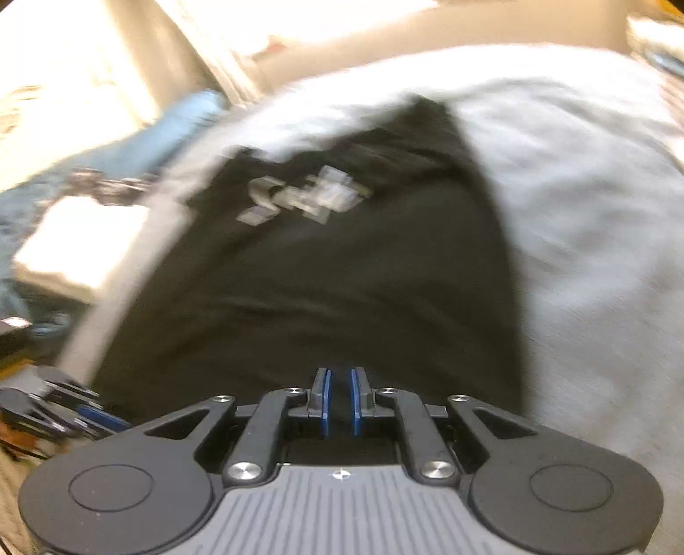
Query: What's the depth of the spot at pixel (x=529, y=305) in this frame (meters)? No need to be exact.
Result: 0.20 meters
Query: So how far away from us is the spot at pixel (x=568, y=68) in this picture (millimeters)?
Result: 452 millimeters
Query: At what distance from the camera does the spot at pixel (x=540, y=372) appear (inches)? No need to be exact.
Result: 7 inches
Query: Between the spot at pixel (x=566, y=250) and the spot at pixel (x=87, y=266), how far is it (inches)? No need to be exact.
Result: 28 inches
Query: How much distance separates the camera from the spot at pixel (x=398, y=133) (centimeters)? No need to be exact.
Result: 40 centimeters
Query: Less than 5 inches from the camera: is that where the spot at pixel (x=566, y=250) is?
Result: no
